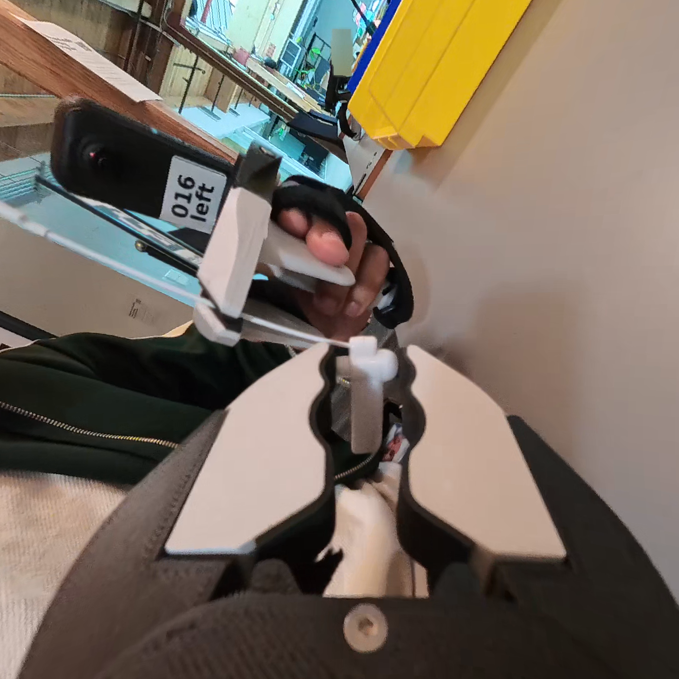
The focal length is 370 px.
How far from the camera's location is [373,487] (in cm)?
30.9

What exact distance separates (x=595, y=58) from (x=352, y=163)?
0.864 metres

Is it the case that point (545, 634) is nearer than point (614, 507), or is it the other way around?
point (545, 634)

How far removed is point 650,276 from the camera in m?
0.136

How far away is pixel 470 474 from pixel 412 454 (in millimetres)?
13

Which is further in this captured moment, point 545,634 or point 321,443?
point 321,443

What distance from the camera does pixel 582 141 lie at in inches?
8.38

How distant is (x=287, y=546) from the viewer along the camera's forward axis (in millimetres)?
66

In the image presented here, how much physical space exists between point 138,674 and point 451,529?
49mm

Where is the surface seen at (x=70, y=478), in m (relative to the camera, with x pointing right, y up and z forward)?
(-0.181, -0.096, 0.263)

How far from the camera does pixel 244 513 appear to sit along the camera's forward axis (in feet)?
0.226

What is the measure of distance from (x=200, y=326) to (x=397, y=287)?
0.121 m

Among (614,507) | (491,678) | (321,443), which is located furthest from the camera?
(614,507)

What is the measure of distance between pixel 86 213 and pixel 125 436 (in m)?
5.160

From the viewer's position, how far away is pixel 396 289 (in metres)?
0.225

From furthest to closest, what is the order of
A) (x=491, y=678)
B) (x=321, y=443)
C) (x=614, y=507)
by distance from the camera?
(x=614, y=507) → (x=321, y=443) → (x=491, y=678)

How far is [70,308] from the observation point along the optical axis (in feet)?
13.701

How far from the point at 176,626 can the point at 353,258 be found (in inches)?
6.88

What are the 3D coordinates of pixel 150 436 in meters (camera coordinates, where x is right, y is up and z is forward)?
(-0.148, -0.079, 0.303)

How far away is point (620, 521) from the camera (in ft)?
0.206

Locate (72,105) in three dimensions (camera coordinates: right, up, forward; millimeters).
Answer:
(-122, 107, 194)

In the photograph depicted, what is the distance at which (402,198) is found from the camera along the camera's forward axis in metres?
0.492

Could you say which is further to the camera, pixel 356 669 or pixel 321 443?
pixel 321 443
